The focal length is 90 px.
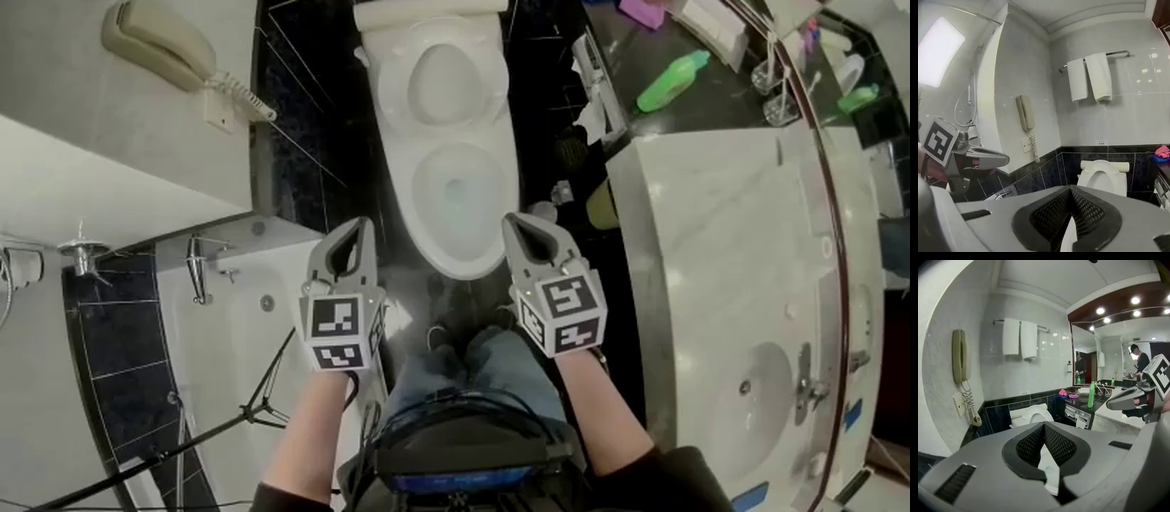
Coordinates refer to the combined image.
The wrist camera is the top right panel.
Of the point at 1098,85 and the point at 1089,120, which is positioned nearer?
the point at 1098,85

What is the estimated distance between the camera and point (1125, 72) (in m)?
0.47

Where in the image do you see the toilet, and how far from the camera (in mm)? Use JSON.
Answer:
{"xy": [1103, 177], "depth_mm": 444}

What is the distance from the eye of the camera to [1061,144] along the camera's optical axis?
892 mm

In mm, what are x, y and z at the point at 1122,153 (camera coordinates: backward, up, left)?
(-513, -210, -617)

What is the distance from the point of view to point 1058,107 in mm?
883

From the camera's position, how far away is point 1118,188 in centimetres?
34.1

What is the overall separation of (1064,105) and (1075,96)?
0.569 feet

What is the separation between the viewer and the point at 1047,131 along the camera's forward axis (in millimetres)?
772

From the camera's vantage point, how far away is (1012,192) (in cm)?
51.2

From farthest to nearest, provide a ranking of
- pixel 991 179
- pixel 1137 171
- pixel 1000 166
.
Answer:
pixel 991 179 → pixel 1137 171 → pixel 1000 166

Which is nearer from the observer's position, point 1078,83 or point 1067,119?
point 1078,83

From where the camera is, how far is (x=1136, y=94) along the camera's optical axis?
0.43m

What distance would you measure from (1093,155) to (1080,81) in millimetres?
636

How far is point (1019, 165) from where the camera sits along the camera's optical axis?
0.53 m

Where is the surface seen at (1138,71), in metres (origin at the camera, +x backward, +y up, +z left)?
(-0.402, 0.465, -0.660)

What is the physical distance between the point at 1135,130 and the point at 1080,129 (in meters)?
0.46

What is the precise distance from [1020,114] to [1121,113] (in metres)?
0.72
